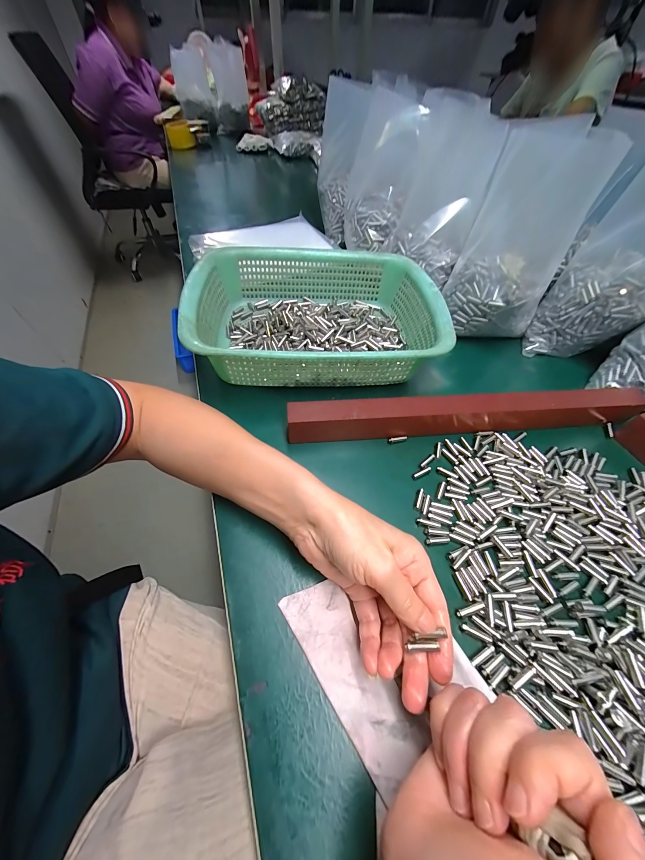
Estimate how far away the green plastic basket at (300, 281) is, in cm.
36.6
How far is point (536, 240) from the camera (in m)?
0.32
